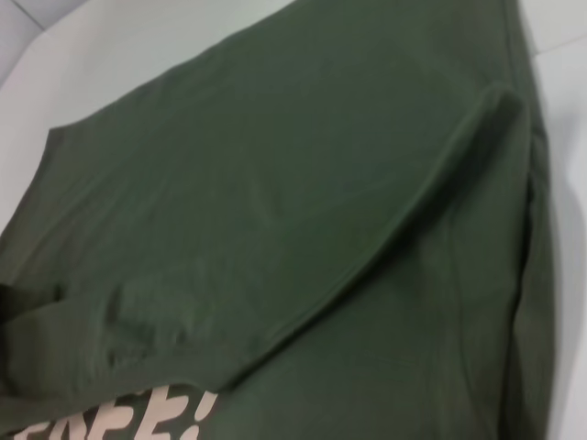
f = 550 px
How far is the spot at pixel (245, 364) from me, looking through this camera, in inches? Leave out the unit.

11.4

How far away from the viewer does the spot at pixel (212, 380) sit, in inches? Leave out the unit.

11.7

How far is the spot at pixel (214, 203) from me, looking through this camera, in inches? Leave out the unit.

15.7

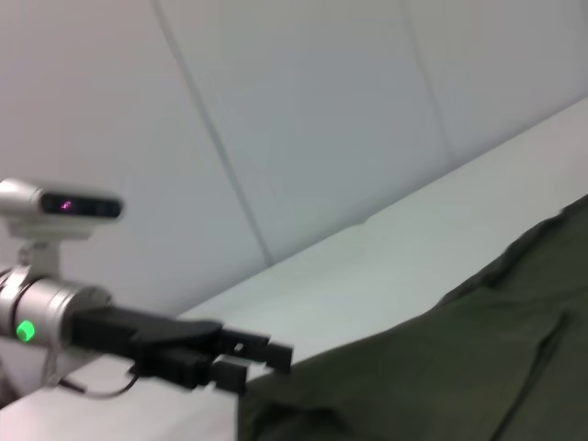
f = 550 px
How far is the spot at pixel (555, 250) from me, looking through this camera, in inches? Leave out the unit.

22.2

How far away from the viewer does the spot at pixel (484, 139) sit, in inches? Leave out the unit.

40.6

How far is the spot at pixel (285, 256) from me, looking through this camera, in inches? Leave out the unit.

35.7

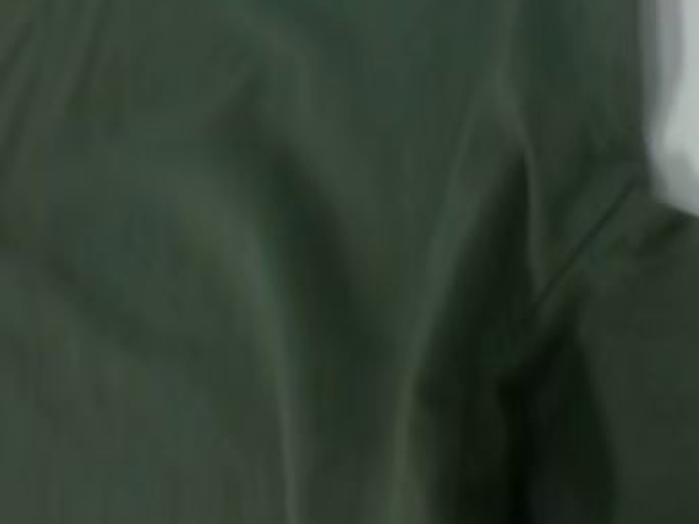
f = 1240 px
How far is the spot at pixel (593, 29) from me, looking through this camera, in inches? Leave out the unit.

12.4

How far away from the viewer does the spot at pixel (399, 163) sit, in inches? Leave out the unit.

13.8

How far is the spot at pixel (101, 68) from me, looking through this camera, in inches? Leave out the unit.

21.5

